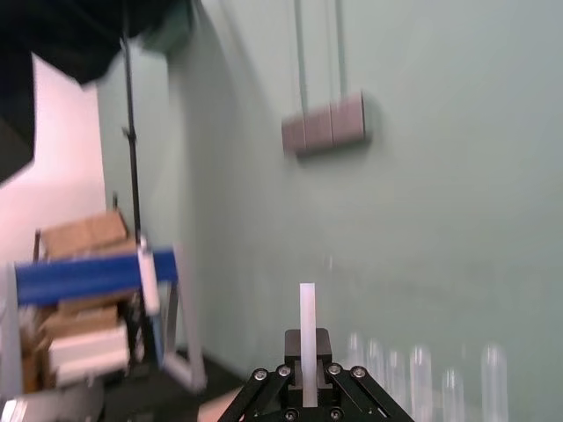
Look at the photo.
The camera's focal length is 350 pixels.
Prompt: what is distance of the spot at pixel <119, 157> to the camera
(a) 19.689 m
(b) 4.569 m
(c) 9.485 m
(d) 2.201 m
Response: (d)

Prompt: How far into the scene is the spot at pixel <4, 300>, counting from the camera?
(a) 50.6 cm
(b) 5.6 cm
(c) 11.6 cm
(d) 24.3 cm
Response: (a)

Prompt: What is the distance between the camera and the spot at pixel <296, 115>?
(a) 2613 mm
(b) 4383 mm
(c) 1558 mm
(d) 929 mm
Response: (d)

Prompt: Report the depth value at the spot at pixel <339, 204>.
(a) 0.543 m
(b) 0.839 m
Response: (b)

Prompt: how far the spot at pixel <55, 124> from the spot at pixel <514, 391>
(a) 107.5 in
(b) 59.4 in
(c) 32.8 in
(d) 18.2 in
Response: (a)

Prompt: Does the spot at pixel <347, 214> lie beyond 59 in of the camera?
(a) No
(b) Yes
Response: (a)

